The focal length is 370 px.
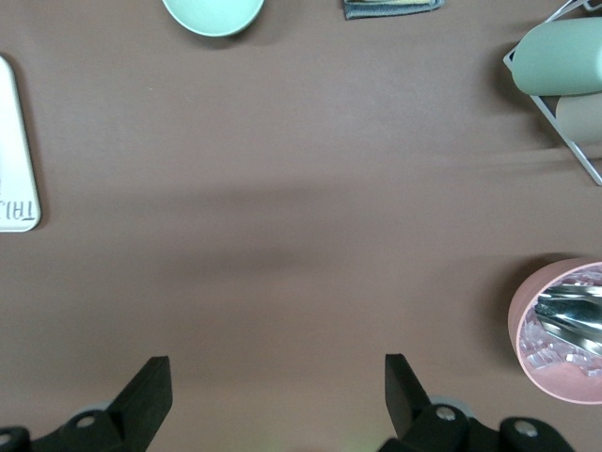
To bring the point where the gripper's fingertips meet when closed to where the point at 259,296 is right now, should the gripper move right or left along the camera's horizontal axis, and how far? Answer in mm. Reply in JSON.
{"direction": "left", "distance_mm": 59}

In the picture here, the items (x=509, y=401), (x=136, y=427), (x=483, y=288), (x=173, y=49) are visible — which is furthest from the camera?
(x=509, y=401)

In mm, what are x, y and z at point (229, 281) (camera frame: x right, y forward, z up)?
(-116, 576, -85)

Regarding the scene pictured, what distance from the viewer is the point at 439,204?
20.52 inches

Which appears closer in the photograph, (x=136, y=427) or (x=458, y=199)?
(x=136, y=427)

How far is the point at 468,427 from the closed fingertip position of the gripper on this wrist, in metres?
0.086

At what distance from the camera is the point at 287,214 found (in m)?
0.543

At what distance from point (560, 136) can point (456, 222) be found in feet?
0.573

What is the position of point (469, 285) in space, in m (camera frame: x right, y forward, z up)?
(0.250, 0.545, -0.088)

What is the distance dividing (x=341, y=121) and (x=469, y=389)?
47.1 centimetres

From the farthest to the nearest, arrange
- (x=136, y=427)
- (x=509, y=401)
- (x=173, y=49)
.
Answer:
(x=509, y=401) → (x=173, y=49) → (x=136, y=427)

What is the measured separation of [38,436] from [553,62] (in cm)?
99.8

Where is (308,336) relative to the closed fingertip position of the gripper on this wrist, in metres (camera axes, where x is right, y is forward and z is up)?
(0.018, 0.424, -0.116)

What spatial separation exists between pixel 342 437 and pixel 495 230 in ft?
1.406

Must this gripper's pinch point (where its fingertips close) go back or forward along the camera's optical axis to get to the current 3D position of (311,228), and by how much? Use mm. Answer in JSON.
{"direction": "forward", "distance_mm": 381}

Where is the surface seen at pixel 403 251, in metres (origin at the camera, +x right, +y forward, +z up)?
(0.150, 0.542, -0.036)

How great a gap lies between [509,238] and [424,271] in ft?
0.421

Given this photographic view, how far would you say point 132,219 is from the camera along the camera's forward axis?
22.25 inches

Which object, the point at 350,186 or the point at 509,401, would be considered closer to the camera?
the point at 350,186

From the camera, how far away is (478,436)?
0.327 feet

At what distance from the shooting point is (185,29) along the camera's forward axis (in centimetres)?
49.5

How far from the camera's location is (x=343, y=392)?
60.6 centimetres

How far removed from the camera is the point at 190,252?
570 mm

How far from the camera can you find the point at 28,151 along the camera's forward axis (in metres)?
0.552

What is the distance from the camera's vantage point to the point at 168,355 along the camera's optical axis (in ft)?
2.025

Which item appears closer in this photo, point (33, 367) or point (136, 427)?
point (136, 427)

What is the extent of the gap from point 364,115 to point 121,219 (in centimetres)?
40.0
